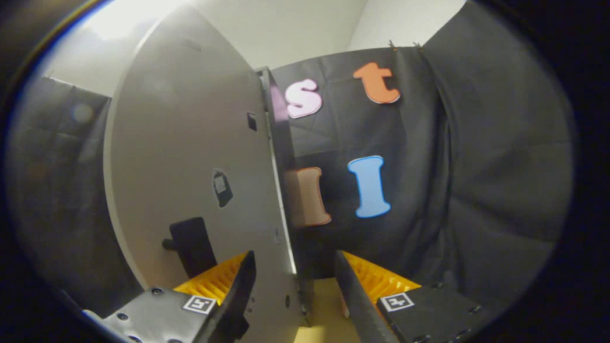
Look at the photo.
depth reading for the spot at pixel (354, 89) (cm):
78.9
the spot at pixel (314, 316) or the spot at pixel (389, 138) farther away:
spot at pixel (389, 138)
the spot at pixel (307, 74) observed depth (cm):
85.1
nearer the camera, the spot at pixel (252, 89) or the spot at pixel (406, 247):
spot at pixel (252, 89)
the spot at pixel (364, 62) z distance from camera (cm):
77.5
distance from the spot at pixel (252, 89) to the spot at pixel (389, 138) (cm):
61.3
